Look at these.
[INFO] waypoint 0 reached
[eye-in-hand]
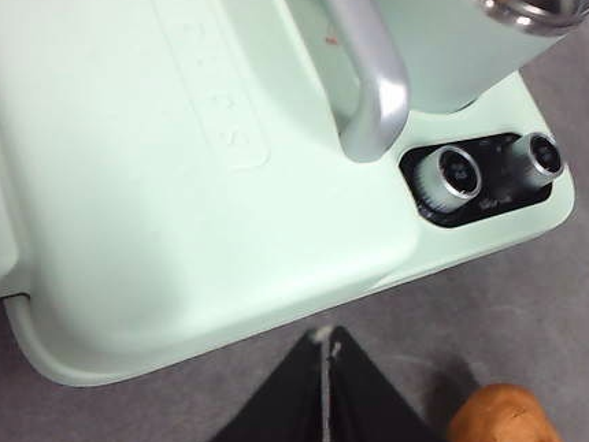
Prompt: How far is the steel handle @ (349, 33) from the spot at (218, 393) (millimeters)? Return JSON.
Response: {"value_mm": 177}

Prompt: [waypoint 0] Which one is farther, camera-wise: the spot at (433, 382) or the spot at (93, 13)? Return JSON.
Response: {"value": "spot at (433, 382)"}

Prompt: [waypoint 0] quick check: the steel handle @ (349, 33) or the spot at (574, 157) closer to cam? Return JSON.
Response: {"value": "steel handle @ (349, 33)"}

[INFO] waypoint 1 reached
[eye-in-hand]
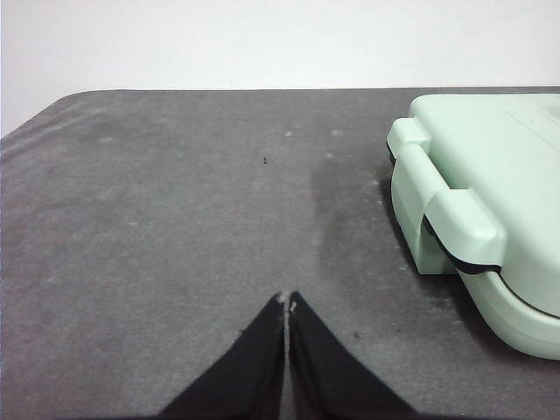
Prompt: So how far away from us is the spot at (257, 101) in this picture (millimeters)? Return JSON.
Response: {"value_mm": 633}

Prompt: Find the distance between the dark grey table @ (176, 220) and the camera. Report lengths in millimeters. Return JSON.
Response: {"value_mm": 358}

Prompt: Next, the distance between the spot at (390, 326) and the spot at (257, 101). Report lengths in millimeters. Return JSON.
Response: {"value_mm": 466}

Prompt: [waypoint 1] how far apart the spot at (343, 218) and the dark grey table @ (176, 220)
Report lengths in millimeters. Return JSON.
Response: {"value_mm": 151}

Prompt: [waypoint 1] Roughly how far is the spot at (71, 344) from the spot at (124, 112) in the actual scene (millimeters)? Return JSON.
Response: {"value_mm": 427}

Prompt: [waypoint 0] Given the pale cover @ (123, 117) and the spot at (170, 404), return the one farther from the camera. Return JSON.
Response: {"value": "spot at (170, 404)"}

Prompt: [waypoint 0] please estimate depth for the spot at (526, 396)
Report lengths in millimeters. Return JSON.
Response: {"value_mm": 339}

